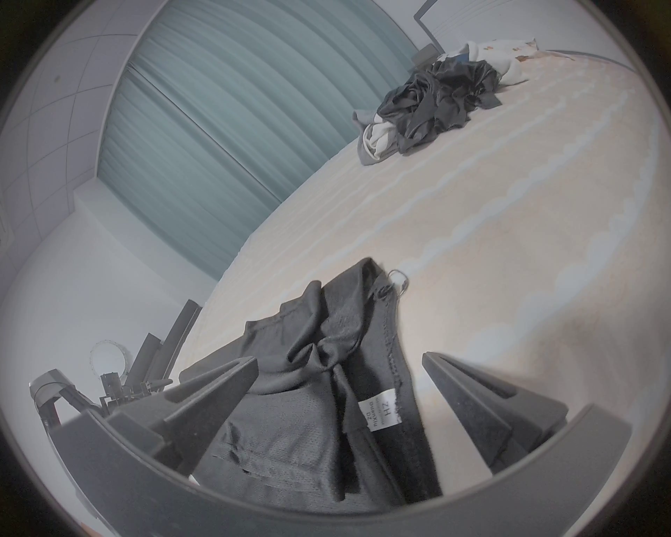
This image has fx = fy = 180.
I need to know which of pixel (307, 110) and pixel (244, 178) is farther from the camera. pixel (244, 178)
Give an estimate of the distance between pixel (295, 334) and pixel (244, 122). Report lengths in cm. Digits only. 173.6
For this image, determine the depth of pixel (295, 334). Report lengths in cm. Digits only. 15.8
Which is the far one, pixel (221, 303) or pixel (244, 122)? pixel (244, 122)
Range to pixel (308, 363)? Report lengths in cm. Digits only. 11.9
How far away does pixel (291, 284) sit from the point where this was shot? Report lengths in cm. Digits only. 26.2
